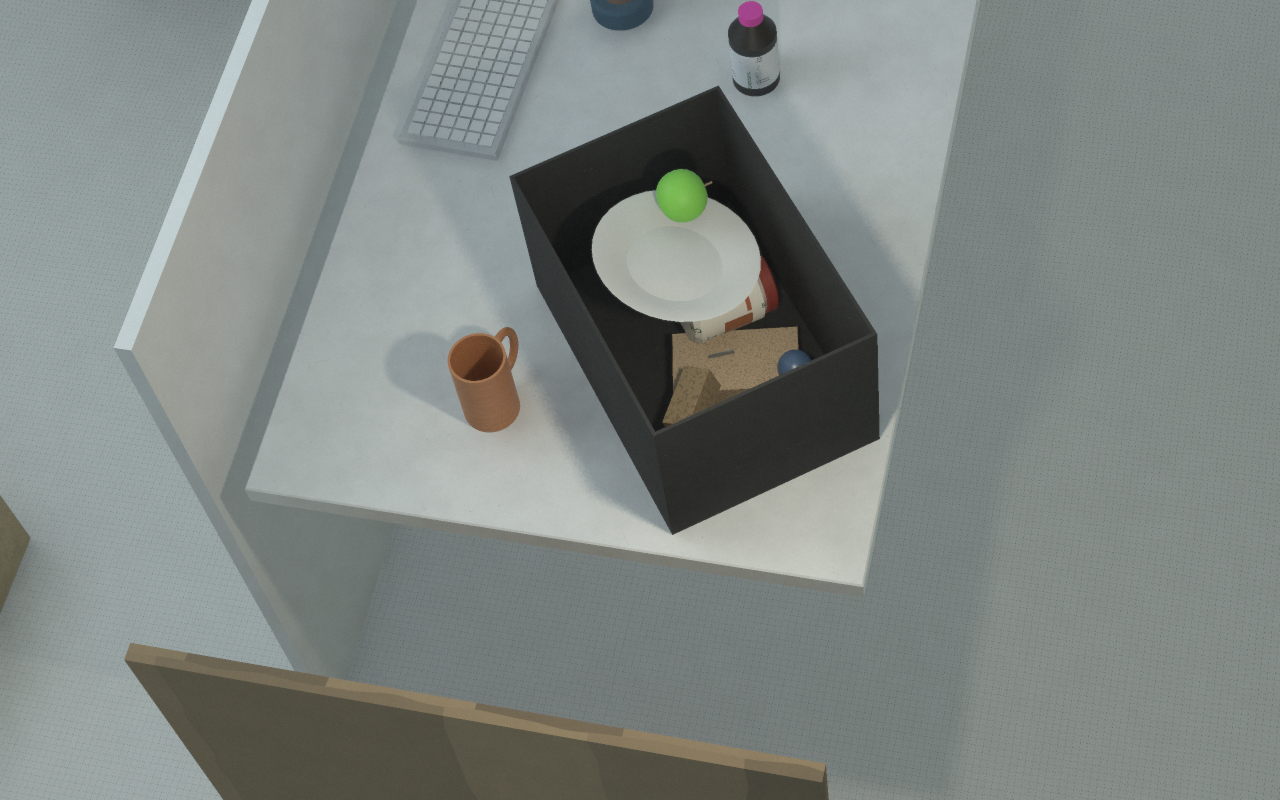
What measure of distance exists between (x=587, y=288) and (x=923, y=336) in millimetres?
861

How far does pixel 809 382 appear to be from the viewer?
2.391 m

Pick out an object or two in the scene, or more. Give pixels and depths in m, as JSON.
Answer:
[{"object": "mug", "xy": [486, 379], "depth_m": 2.526}, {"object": "bottle", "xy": [754, 51], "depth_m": 2.757}]

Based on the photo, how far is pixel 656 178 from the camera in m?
2.646

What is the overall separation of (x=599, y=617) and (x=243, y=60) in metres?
1.044

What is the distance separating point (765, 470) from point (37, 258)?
1630 millimetres

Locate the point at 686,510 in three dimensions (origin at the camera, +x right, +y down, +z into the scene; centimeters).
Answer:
(5.1, 12.1, 249.5)

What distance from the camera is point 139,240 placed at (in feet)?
11.990

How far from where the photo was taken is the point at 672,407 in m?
2.509

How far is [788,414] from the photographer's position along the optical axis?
2426mm

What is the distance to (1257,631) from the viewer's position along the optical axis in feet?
10.215

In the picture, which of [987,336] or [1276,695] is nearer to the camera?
[1276,695]

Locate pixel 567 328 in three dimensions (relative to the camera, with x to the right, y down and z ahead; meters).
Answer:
(-0.084, -0.082, 2.617)

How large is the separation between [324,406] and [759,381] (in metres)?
0.516

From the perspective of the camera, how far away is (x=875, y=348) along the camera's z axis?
2.396m

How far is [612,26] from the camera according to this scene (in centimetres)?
289.9

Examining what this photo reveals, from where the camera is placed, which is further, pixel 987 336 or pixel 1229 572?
pixel 987 336

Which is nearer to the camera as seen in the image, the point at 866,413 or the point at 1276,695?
the point at 866,413
